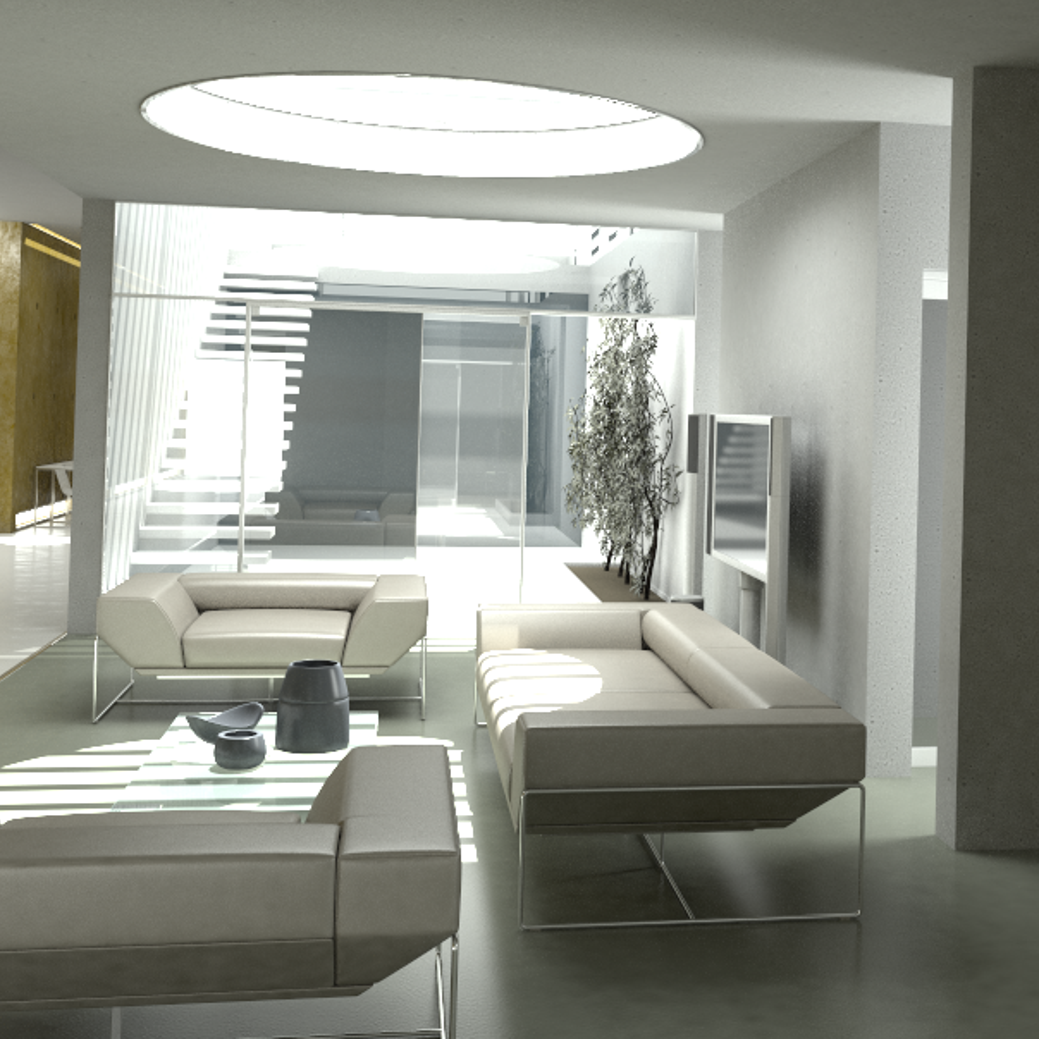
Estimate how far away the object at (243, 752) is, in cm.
531.7
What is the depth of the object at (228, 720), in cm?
567.7
